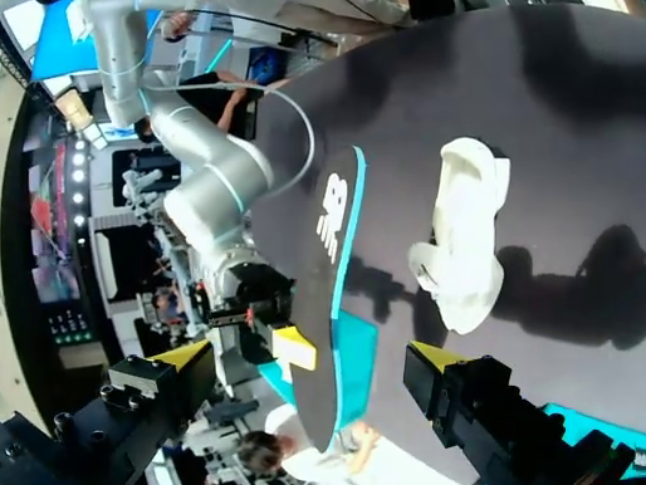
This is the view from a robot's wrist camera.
<question>Does the gap between the lens and the surface at (324, 49) exceed 0.8 m?
a) Yes
b) No</question>
<answer>a</answer>
<question>What distance separates the surface at (111, 258) from the camera?
a) 7.181 m
b) 15.038 m
c) 4.963 m
d) 10.392 m</question>
<answer>c</answer>
<question>The surface at (339, 82) closer than 0.3 m to the lens?
a) Yes
b) No</question>
<answer>b</answer>
<question>Estimate the camera's range to the surface at (440, 49).
a) 0.351 m
b) 0.189 m</question>
<answer>a</answer>
<question>Estimate the real-world distance between the surface at (324, 49) and the surface at (339, 82).
a) 0.482 m
b) 1.455 m
c) 0.838 m</question>
<answer>b</answer>
<question>For this image, determine the depth of the surface at (401, 269).
a) 0.260 m
b) 0.133 m
c) 0.507 m
d) 0.068 m</question>
<answer>c</answer>
<question>In this picture, how far from the camera is the surface at (189, 49)?
a) 0.679 m
b) 1.030 m
c) 1.562 m</question>
<answer>c</answer>
